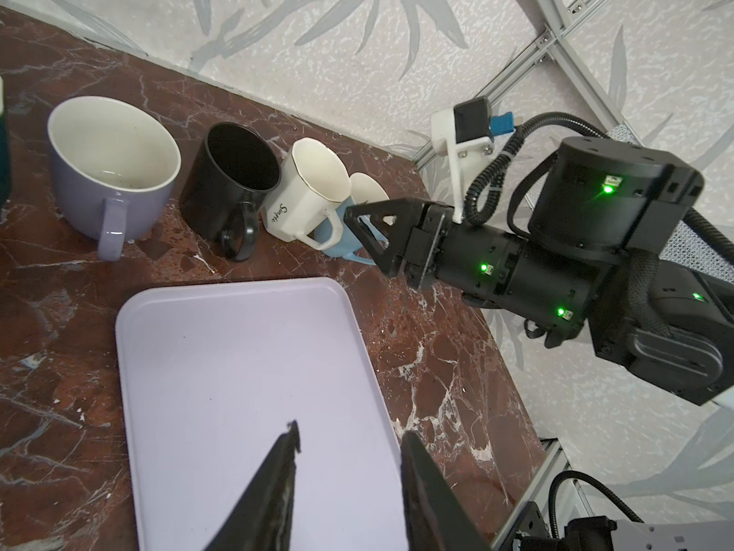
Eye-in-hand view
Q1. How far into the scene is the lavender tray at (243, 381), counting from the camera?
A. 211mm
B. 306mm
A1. B

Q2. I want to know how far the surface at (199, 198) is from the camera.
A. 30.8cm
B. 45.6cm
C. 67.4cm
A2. A

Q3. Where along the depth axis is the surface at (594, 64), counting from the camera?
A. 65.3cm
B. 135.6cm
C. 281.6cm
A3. A

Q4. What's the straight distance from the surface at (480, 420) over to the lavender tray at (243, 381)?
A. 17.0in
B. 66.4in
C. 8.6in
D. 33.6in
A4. A

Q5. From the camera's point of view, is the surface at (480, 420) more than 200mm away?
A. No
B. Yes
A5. B

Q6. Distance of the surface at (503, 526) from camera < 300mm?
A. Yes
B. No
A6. B

